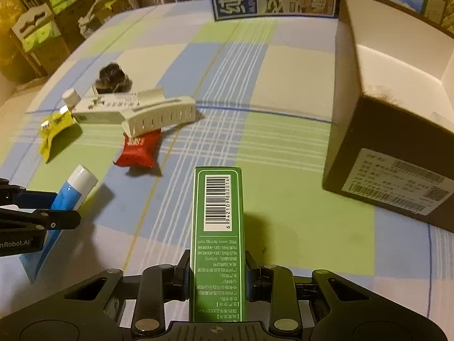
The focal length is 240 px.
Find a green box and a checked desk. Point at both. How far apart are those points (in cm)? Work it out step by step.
Green box: pixel (217, 233), depth ≈ 12.0 cm
Checked desk: pixel (280, 138), depth ≈ 24.8 cm
Offset across the image ≈ 11.0 cm
Depth offset = 24.8 − 12.0 = 12.8 cm
Total distance = √(offset across the image² + depth offset²) = √(11.0² + 12.8²) = 16.9 cm
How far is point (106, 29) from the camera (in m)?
0.495
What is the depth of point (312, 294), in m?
0.082
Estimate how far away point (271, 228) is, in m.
0.205
